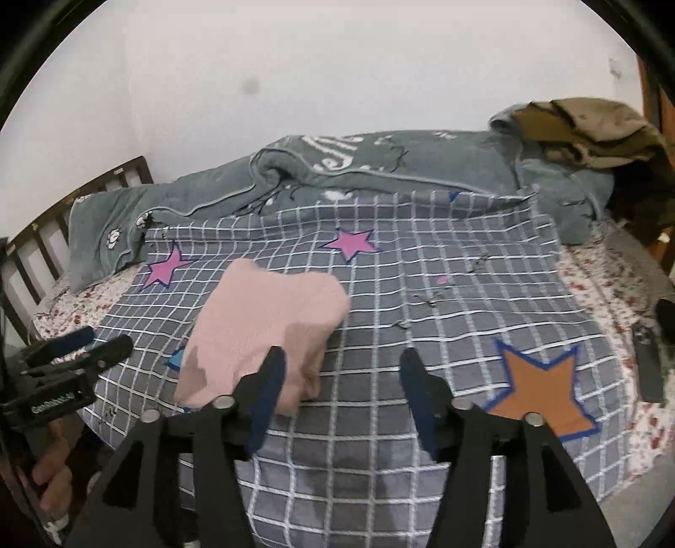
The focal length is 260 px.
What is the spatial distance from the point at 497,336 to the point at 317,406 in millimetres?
234

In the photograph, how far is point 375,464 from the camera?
212 mm

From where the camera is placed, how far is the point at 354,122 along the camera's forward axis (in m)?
0.789

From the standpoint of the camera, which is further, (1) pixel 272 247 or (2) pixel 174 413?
(1) pixel 272 247

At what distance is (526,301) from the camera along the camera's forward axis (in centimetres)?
33.8

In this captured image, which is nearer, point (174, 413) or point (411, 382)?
point (411, 382)

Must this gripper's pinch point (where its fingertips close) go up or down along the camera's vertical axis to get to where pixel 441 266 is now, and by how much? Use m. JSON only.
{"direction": "up", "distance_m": 0.073}

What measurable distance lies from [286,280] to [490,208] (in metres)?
0.460

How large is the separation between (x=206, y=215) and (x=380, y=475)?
2.210 ft

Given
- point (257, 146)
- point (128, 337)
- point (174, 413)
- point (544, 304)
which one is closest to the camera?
point (128, 337)

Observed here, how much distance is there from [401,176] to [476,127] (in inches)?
19.51

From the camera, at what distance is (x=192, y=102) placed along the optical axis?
759 millimetres

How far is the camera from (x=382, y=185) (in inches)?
21.67

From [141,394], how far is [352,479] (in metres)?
0.332

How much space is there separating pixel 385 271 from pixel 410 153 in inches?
13.82

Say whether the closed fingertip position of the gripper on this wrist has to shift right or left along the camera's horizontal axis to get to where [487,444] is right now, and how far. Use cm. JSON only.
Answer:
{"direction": "right", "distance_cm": 3.9}

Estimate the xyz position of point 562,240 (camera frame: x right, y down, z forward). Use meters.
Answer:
(0.520, -0.111, 0.447)

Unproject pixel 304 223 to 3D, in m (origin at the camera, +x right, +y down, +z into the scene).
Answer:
(-0.088, -0.145, 0.575)

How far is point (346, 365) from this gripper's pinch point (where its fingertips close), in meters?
0.178

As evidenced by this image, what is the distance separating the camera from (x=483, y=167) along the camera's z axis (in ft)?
1.672

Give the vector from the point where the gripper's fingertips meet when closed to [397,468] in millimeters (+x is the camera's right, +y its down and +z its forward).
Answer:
(52, 142, 77)

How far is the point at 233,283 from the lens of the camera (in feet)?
1.300

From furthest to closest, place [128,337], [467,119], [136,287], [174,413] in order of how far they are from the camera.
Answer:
1. [467,119]
2. [136,287]
3. [174,413]
4. [128,337]

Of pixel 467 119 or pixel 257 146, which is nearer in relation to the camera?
pixel 467 119

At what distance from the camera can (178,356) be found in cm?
32.9

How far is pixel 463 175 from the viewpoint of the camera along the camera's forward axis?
1.679ft

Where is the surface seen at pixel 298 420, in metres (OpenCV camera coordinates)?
(-0.048, 0.143, 0.251)
